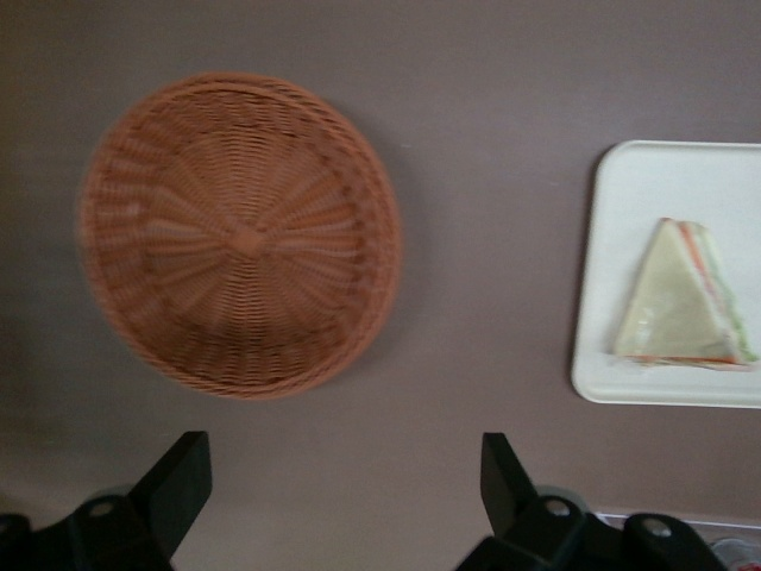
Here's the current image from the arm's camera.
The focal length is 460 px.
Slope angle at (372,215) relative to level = 62°
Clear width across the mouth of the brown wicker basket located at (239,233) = 27.4 cm
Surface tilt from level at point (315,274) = 0°
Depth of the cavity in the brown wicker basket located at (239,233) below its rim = 4.5 cm
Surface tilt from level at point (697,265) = 2°
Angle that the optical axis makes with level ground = 78°
